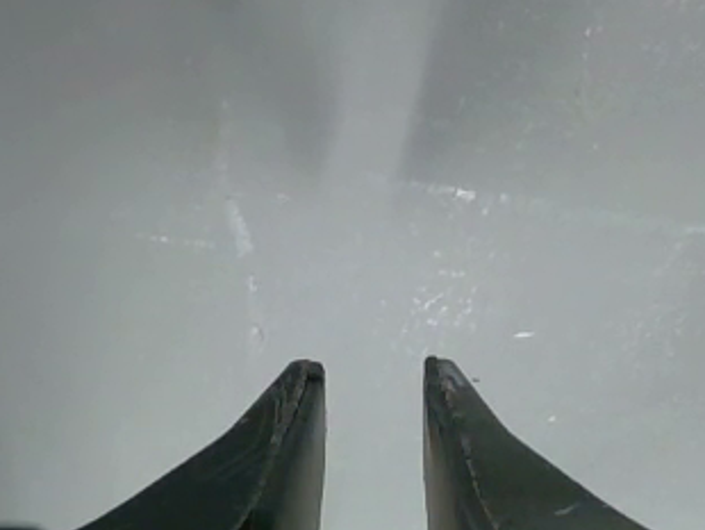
Q: Give the depth of the spot at (178, 487) relative to the camera.
A: 3.6 inches.
Q: From the camera, how far is the spot at (560, 135)?
A: 6.8 inches.
Q: How far do you reckon the spot at (287, 328) is from the spot at (178, 487)?
A: 4.7 inches.
Q: The spot at (89, 305) is how far from the spot at (560, 135)?
A: 4.3 inches.
Q: How far from the spot at (703, 460) is the spot at (392, 64)?
A: 6.9 inches.
